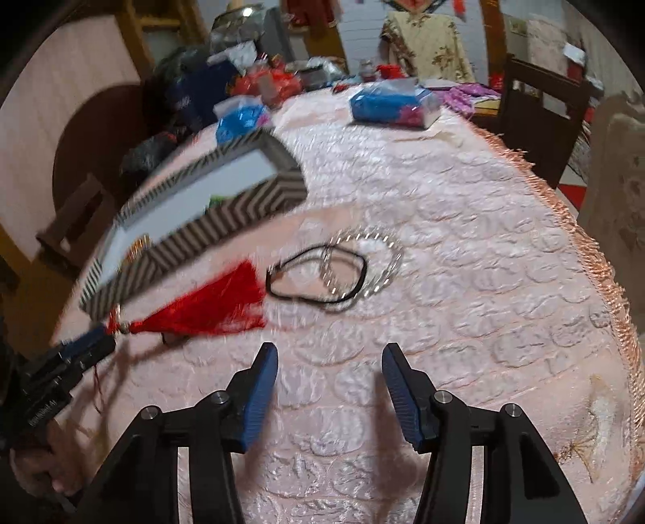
The spot at (195, 267) sits 8.8 inches from the camera.
The spot at (156, 119) and the spot at (203, 311) differ in depth, and the closer of them is the spot at (203, 311).
A straight line from the spot at (195, 267) to the spot at (483, 380) would be 10.0 inches long.
From where the picture was taken, the spot at (483, 380) is about 4.3 inches away.
The spot at (203, 311) and the spot at (156, 119) sit about 61.0 inches from each other.
In camera coordinates, the spot at (160, 381) has a depth of 6.1 inches.
